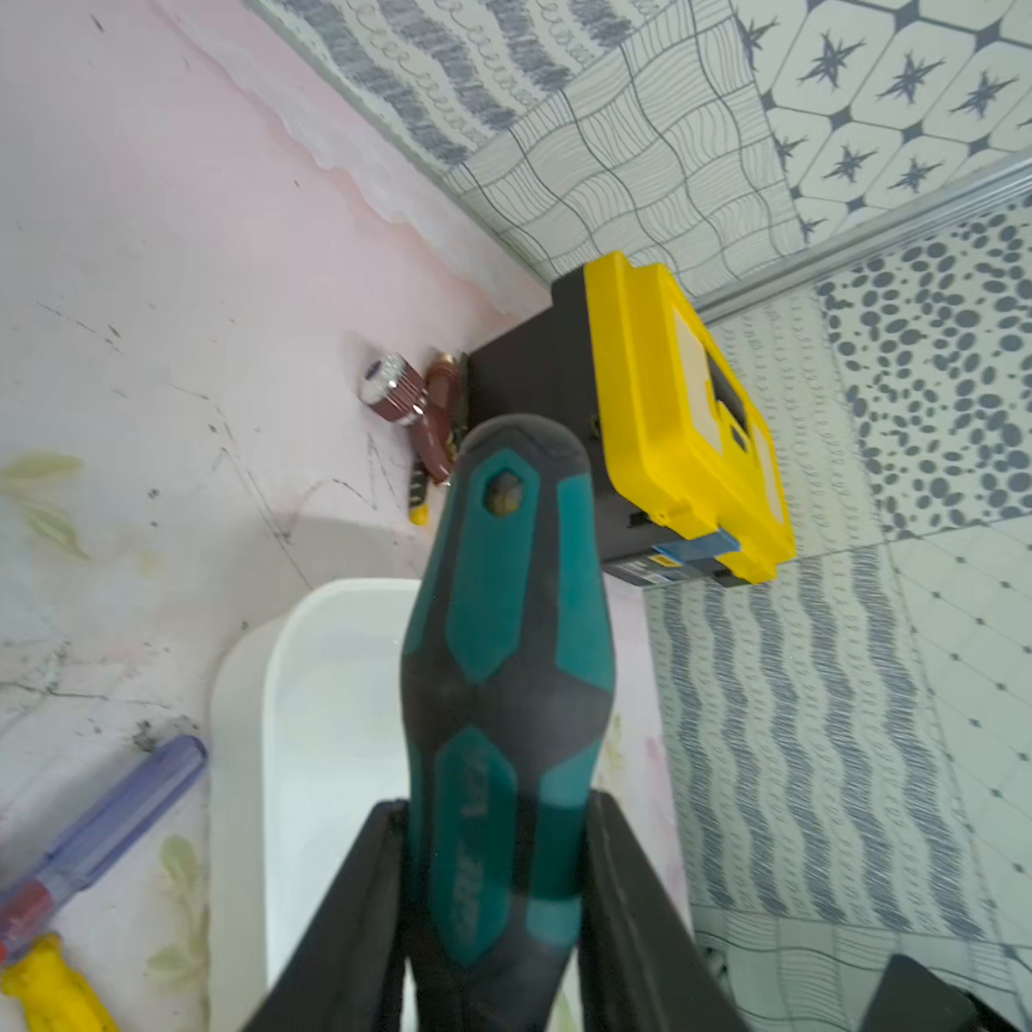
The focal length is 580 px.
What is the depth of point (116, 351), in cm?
27.2
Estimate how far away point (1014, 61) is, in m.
0.528
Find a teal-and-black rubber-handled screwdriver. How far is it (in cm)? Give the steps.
Pixel: (509, 650)
Endpoints: (404, 723), (606, 723)
Apparent span = 606 - 404 = 202 px
Physical span ≈ 2.7 cm
Depth = focal length × physical span / apparent span = 580 × 2.7 / 202 = 7.8 cm
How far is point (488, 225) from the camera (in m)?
0.649
